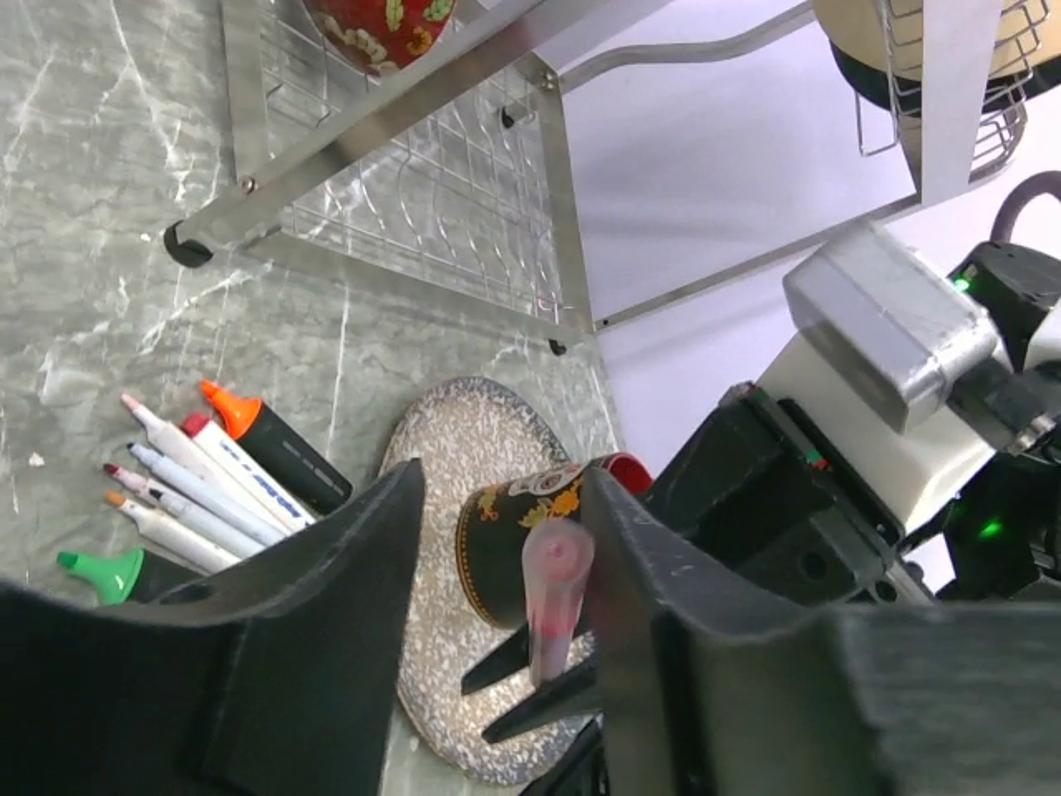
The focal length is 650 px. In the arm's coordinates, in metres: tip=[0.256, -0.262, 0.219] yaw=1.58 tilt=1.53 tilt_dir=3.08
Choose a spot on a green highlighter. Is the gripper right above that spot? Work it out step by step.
Green highlighter: pixel (138, 576)
Spot straight below the gripper: (59, 612)
Error right in the picture ≈ 0.014 m
Error up in the picture ≈ 0.015 m
Picture right, in the arm's axes = (cos(yaw), sin(yaw)) = (cos(1.58), sin(1.58)) = (-0.009, 1.000)
Picture up, in the arm's axes = (-sin(yaw), cos(yaw)) = (-1.000, -0.009)
Move = error right * picture right + error up * picture up = 0.014 * (-0.009, 1.000) + 0.015 * (-1.000, -0.009) = (-0.015, 0.014) m
Goal = tip + move = (0.256, -0.262) + (-0.015, 0.014) = (0.241, -0.248) m
Distance to move = sqrt((-0.015)^2 + 0.014^2) = 0.021 m
Lined up (within 0.02 m)? 0.021 >= 0.02, so no
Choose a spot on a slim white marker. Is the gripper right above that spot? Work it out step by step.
Slim white marker: pixel (204, 493)
Spot straight below the gripper: (59, 612)
Error right in the picture ≈ 0.032 m
Error up in the picture ≈ 0.060 m
Picture right, in the arm's axes = (cos(yaw), sin(yaw)) = (cos(1.58), sin(1.58)) = (-0.009, 1.000)
Picture up, in the arm's axes = (-sin(yaw), cos(yaw)) = (-1.000, -0.009)
Move = error right * picture right + error up * picture up = 0.032 * (-0.009, 1.000) + 0.060 * (-1.000, -0.009) = (-0.060, 0.031) m
Goal = tip + move = (0.256, -0.262) + (-0.060, 0.031) = (0.196, -0.231) m
Distance to move = sqrt((-0.060)^2 + 0.031^2) = 0.068 m
Lined up (within 0.02 m)? 0.068 >= 0.02, so no
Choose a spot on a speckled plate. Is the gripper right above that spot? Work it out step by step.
Speckled plate: pixel (476, 435)
Spot straight below the gripper: (59, 612)
Error right in the picture ≈ 0.217 m
Error up in the picture ≈ 0.187 m
Picture right, in the arm's axes = (cos(yaw), sin(yaw)) = (cos(1.58), sin(1.58)) = (-0.009, 1.000)
Picture up, in the arm's axes = (-sin(yaw), cos(yaw)) = (-1.000, -0.009)
Move = error right * picture right + error up * picture up = 0.217 * (-0.009, 1.000) + 0.187 * (-1.000, -0.009) = (-0.189, 0.215) m
Goal = tip + move = (0.256, -0.262) + (-0.189, 0.215) = (0.067, -0.047) m
Distance to move = sqrt((-0.189)^2 + 0.215^2) = 0.286 m
Lined up (within 0.02 m)? 0.286 >= 0.02, so no
